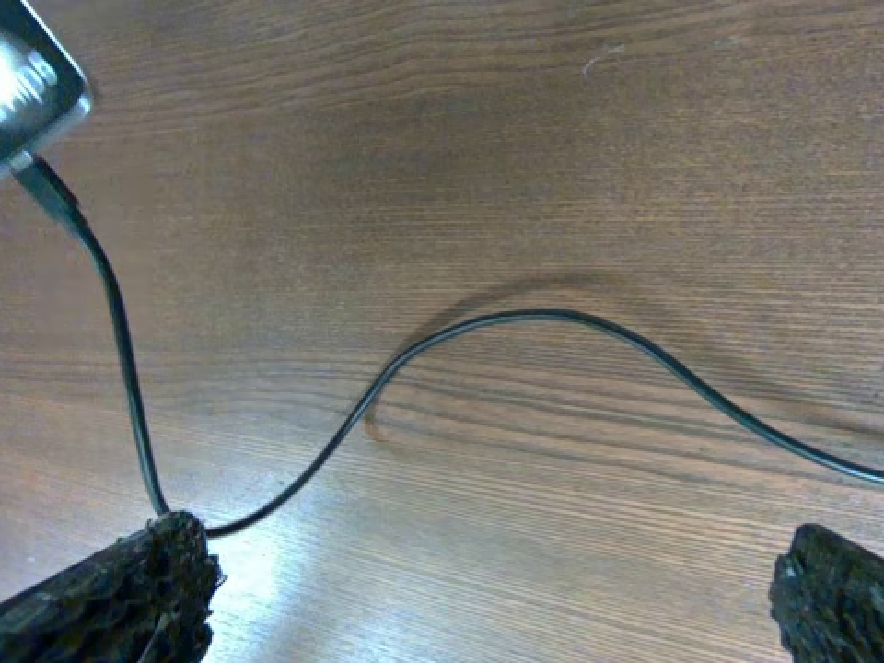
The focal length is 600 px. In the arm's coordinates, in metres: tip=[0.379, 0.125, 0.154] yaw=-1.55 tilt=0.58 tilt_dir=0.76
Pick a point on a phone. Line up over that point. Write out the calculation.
Phone: at (4, 94)
Going straight down, the gripper lands at: (665, 413)
Error right in the image ≈ -0.171 m
Error up in the image ≈ 0.104 m
Image right, in the arm's axes = (cos(yaw), sin(yaw)) = (cos(-1.55), sin(-1.55)) = (0.021, -1.000)
Image up, in the arm's axes = (-sin(yaw), cos(yaw)) = (1.000, 0.021)
Move = error right · image right + error up · image up = -0.171 · (0.021, -1.000) + 0.104 · (1.000, 0.021) = (0.100, 0.173) m
Target = tip + move = (0.379, 0.125) + (0.100, 0.173) = (0.479, 0.298) m
Distance to move = √(0.100² + 0.173²) = 0.200 m
Lined up already (within 0.02 m)? 0.200 ≥ 0.02, so no
